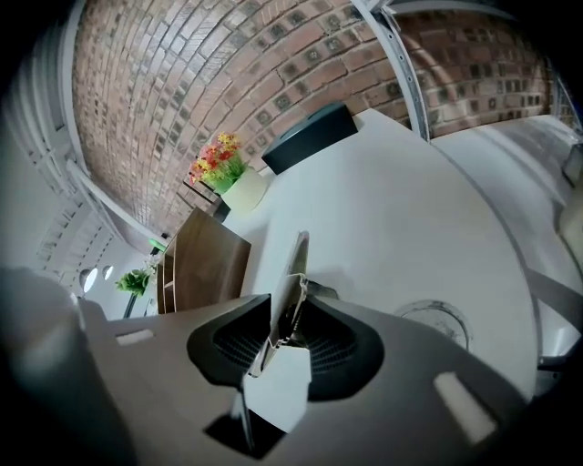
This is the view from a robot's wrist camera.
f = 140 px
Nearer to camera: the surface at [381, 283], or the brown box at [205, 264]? the surface at [381, 283]
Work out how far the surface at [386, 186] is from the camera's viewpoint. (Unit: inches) 5.3 in
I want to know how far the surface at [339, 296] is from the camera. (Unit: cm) 11.0 cm
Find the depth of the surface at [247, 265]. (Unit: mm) 227 mm
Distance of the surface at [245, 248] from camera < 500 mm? yes
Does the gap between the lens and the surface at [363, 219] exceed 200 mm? no
